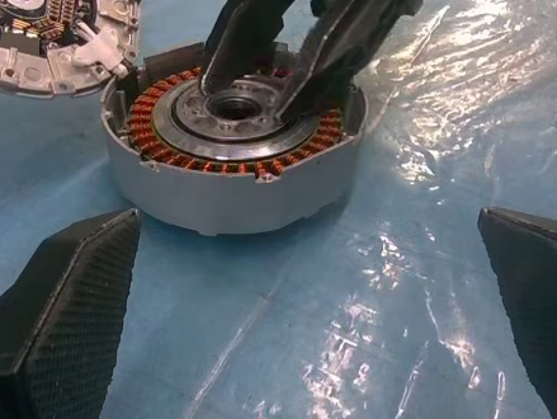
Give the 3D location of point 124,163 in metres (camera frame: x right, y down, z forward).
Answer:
(-0.050, -0.015, 0.157)

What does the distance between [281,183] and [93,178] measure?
8.5 cm

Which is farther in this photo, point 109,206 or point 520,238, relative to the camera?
point 109,206

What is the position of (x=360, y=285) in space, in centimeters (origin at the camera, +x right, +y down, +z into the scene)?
(2.7, 2.5, 16.4)

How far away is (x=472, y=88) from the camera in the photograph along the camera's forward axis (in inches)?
10.41

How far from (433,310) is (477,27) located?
0.238 m

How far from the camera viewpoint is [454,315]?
15.9cm

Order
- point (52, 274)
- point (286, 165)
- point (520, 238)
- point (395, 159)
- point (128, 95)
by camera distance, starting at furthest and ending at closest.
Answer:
point (395, 159) > point (128, 95) > point (286, 165) > point (520, 238) > point (52, 274)

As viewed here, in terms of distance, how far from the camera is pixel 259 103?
7.21 inches

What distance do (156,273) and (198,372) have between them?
3.8 centimetres

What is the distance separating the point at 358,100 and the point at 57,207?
11.8 cm

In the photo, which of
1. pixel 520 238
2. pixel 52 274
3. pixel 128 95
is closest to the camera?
pixel 52 274

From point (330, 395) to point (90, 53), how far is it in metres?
0.143

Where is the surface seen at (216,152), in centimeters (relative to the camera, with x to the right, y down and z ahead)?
(-2.1, -1.9, 16.2)

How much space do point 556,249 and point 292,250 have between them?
9.9 cm

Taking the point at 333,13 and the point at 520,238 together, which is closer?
the point at 520,238

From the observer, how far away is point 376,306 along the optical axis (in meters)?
0.159

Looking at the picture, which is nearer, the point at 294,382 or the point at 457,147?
the point at 294,382

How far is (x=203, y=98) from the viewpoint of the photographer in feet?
0.595

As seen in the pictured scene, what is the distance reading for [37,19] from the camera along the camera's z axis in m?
0.174

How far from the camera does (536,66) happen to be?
0.290 m

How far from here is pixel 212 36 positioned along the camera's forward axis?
0.183m

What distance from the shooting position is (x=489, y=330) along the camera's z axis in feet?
0.512
